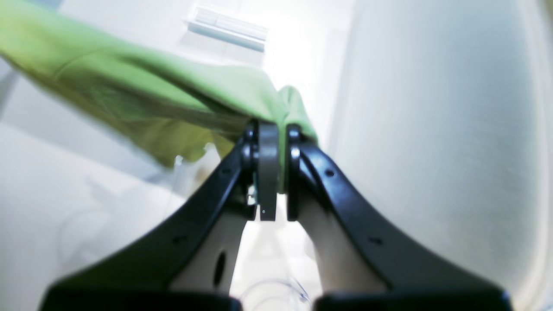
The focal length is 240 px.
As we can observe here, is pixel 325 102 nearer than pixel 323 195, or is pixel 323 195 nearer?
pixel 323 195

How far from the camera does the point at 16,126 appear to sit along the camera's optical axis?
0.487 meters

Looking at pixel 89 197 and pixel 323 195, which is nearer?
pixel 323 195

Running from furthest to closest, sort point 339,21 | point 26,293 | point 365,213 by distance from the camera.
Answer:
point 339,21
point 26,293
point 365,213

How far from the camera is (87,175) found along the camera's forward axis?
0.493 m

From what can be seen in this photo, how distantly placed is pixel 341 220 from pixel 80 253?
1.951 feet

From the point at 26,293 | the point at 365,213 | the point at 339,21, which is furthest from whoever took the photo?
the point at 339,21

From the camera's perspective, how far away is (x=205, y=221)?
0.210 ft

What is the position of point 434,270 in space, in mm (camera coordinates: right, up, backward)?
(34, -24, -50)

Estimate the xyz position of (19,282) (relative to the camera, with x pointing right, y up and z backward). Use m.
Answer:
(-0.483, -0.238, -0.432)

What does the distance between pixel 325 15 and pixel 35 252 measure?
0.861 meters

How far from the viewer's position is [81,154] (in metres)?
0.499

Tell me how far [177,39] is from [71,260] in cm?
52.6

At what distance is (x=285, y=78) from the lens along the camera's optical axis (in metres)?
0.594

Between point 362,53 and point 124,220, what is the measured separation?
622 millimetres

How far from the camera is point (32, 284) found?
436mm

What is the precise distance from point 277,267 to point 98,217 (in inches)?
15.11

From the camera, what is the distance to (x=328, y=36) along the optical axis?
2.112ft

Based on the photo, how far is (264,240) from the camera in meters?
0.513

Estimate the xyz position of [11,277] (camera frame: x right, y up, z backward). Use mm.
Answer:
(-498, -228, -432)

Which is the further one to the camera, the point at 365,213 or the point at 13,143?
the point at 13,143

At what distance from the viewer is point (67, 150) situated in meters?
0.495

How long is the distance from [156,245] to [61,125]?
0.631m
